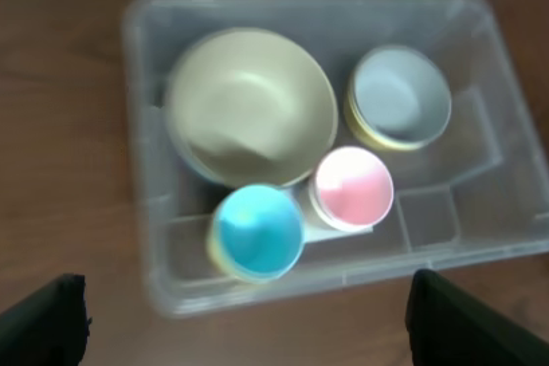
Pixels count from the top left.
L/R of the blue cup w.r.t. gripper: right
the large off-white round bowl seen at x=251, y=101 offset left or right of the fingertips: right 0.6in
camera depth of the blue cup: 15.1in
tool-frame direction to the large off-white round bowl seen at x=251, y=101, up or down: down
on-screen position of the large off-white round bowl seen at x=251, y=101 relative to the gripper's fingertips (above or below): above
